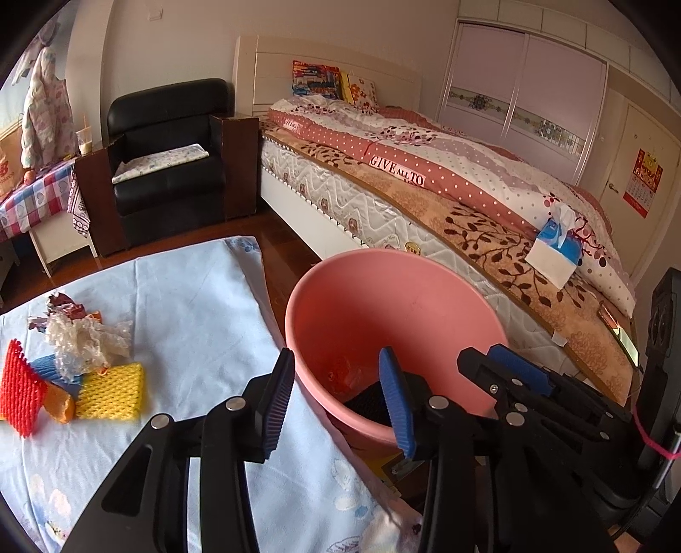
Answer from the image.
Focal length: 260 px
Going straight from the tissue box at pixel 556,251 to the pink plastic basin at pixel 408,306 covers 309 mm.
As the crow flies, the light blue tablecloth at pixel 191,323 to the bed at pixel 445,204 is 546 mm.
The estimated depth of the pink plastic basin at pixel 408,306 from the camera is 352 mm.
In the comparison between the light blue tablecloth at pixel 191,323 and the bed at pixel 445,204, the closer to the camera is the light blue tablecloth.
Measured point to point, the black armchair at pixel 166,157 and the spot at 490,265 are 1387 mm apart.
